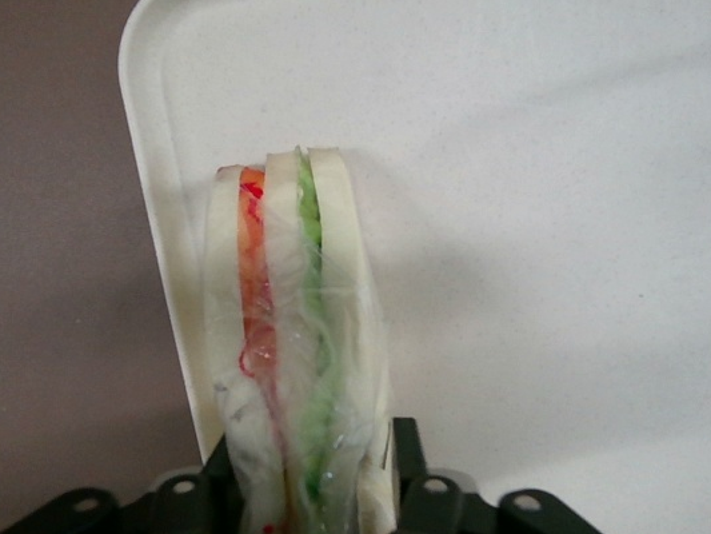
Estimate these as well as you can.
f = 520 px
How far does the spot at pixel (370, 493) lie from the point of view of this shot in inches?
4.9

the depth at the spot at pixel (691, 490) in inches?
7.6

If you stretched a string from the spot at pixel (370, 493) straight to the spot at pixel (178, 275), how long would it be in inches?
4.7

